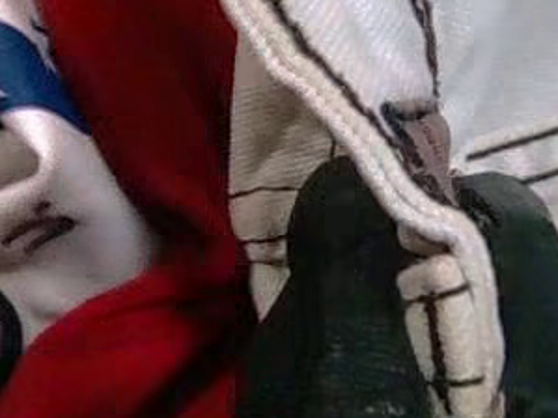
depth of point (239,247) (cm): 11.2
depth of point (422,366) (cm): 6.1
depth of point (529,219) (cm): 6.9
